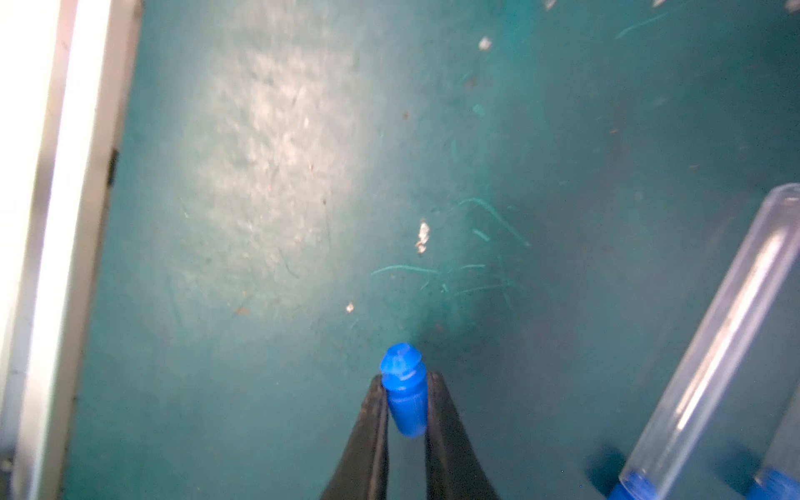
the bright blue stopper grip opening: 1.2 cm
